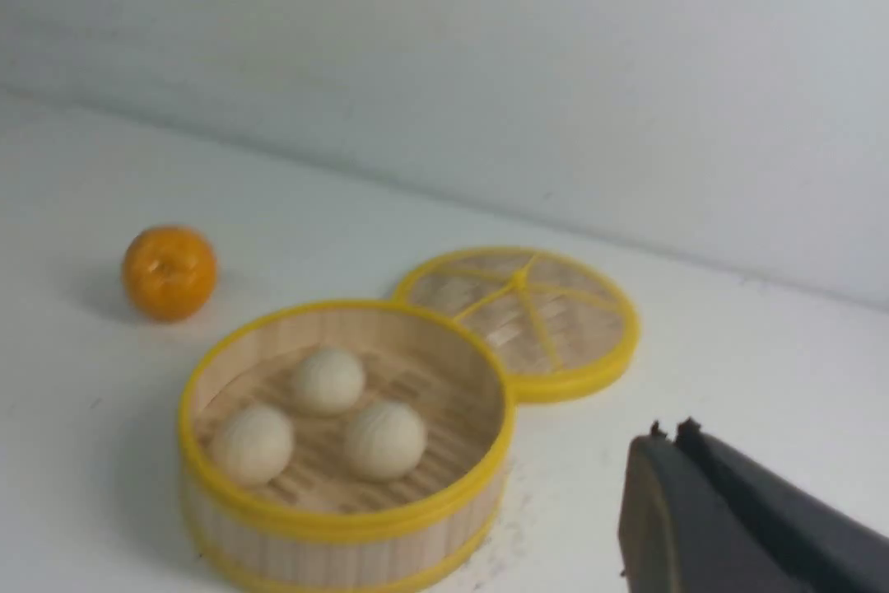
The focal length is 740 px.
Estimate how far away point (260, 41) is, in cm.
91.7
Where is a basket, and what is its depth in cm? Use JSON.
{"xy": [330, 523], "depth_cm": 39.4}
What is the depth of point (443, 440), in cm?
50.6
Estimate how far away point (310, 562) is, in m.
0.406
